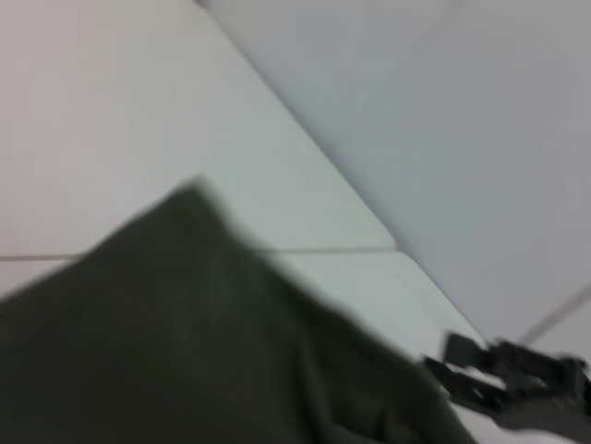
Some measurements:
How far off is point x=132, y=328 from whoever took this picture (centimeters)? 33.3
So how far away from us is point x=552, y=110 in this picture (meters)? 0.651
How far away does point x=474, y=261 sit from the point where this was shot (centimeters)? 70.4
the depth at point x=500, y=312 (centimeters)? 68.7
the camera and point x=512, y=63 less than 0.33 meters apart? no
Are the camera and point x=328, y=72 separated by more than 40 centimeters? yes
